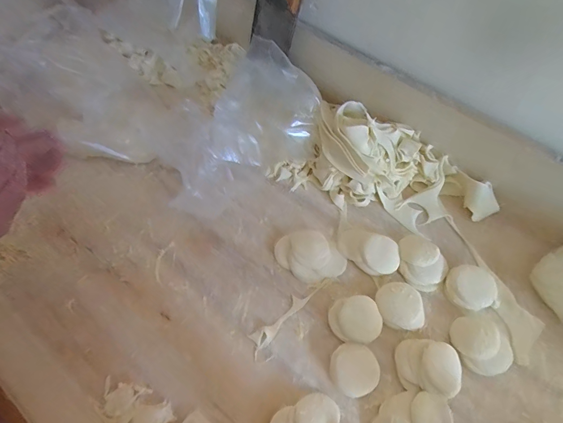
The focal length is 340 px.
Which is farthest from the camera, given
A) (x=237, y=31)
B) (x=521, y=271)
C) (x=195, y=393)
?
(x=237, y=31)

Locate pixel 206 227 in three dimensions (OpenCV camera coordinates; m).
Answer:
(-0.122, 0.026, 0.554)

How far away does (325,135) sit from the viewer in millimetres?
551

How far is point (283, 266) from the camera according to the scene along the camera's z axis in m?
0.53

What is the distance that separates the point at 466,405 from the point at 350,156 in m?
0.38

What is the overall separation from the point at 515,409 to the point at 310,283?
30.9cm

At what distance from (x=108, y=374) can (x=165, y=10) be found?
0.68 m

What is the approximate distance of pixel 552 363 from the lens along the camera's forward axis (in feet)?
1.53

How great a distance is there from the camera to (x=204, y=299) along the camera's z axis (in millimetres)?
511

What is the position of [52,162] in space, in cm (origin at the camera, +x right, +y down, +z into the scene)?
(-29.7, -6.3, 44.0)

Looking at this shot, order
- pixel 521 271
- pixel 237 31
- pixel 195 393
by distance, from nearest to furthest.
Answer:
pixel 195 393
pixel 521 271
pixel 237 31

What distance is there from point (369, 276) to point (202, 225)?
0.28m

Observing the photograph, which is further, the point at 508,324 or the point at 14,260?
the point at 14,260

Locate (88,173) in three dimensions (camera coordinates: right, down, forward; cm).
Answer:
(-34.0, -6.8, 59.8)

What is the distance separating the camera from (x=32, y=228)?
0.57 m

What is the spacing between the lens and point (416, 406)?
17.02 inches

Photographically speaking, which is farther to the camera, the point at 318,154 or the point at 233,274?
the point at 318,154

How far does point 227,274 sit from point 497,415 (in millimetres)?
408

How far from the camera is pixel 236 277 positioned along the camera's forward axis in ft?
1.72

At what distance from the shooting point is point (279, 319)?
1.631 ft

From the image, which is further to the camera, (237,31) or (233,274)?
(237,31)

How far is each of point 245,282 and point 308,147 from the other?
24.8 cm

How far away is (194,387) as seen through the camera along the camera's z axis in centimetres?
46.2
